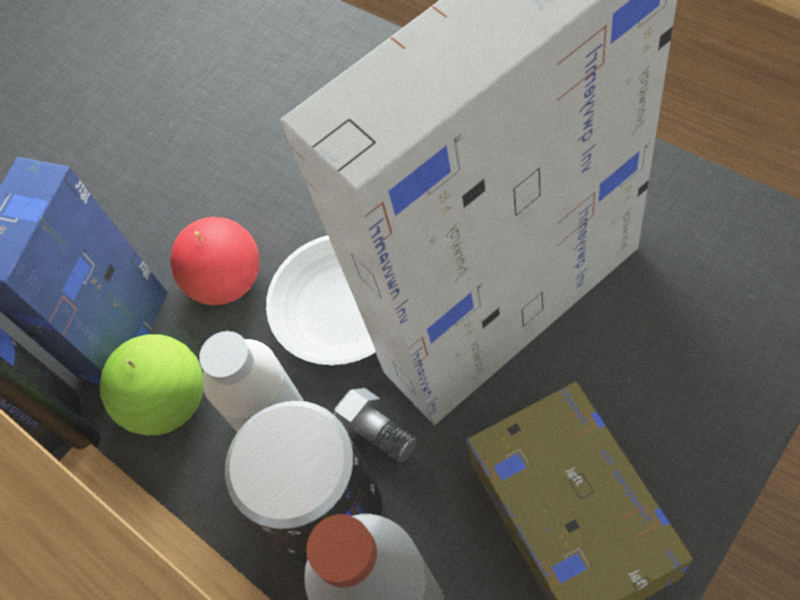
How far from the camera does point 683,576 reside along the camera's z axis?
0.557 m

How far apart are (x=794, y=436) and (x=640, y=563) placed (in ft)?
2.574

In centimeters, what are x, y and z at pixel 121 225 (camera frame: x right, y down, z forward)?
(-22.7, -6.1, 74.6)

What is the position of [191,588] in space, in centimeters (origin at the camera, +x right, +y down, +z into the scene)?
(-6.7, 9.2, 29.3)

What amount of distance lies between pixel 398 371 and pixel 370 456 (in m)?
0.068

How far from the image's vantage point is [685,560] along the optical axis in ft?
1.659

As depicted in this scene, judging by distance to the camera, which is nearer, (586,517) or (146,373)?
(586,517)

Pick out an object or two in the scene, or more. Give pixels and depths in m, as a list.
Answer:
- box (70, 270): 0.586 m

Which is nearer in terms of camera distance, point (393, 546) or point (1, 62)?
point (393, 546)

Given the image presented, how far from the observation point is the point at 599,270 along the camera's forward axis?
64.2 centimetres

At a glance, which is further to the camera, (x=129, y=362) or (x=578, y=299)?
(x=578, y=299)

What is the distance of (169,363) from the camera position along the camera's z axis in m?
0.612

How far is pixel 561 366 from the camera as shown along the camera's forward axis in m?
0.632

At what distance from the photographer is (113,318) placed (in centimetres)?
64.3

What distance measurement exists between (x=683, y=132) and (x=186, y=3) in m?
0.871

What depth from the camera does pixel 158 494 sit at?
0.632 m

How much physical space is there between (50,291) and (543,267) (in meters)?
0.308

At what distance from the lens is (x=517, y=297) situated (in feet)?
1.880
